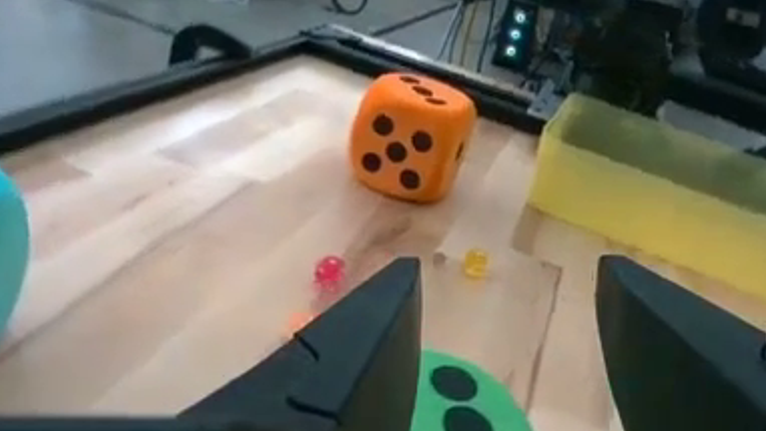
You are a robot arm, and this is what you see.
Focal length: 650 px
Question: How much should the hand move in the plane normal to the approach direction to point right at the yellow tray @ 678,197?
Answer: 0.168 m right; 0.146 m down

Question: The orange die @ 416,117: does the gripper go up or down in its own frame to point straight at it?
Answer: down

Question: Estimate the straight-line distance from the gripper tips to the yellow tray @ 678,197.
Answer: 0.446 m

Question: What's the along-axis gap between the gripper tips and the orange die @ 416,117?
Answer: 0.377 m

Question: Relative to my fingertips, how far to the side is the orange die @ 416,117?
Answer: 0.041 m left

